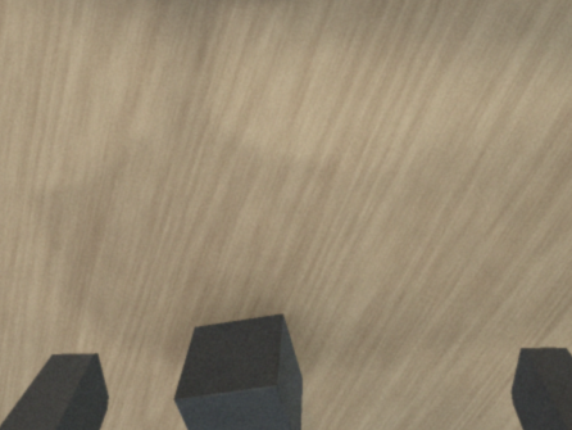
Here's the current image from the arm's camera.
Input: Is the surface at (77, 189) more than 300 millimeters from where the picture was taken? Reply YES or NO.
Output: NO
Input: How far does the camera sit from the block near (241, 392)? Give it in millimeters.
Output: 170
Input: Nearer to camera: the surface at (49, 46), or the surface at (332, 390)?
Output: surface at (49, 46)
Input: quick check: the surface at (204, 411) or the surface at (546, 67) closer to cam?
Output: surface at (546, 67)
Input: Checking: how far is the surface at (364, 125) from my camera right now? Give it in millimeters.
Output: 158
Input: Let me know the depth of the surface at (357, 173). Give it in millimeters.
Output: 166
